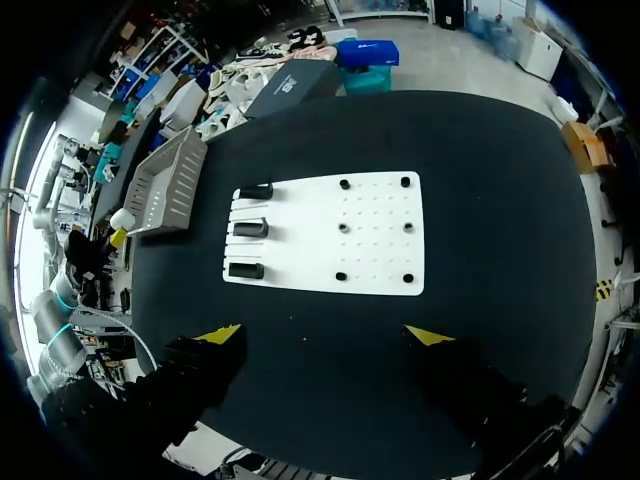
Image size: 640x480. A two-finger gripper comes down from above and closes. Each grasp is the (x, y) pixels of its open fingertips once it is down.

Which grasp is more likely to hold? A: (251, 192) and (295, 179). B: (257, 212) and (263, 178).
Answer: B

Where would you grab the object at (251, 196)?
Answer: [[258, 207], [262, 183]]

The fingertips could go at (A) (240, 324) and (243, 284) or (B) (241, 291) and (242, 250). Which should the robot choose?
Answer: B

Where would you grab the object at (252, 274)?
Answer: [[249, 284], [250, 257]]

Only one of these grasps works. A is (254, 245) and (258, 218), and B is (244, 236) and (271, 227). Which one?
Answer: A

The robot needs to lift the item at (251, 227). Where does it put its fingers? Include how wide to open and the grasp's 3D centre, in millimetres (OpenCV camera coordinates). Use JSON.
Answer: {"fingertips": [[256, 244], [258, 217]], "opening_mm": 41, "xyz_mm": [-100, -30, 302]}

